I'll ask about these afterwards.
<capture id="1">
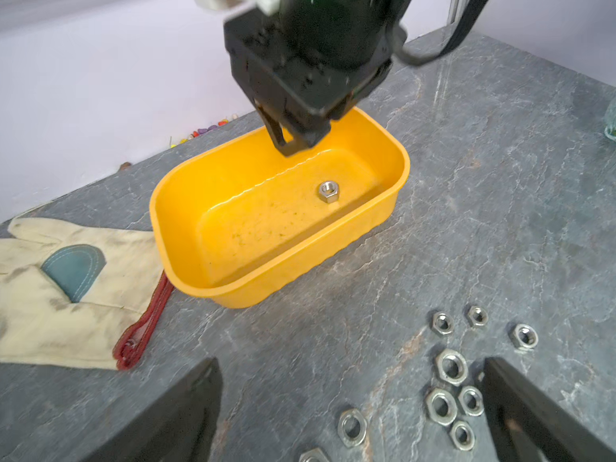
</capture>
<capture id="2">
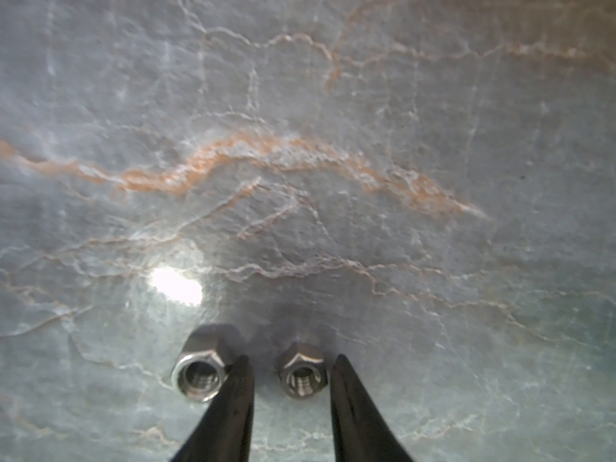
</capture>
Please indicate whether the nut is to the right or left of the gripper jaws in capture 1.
right
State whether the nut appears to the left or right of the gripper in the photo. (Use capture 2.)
left
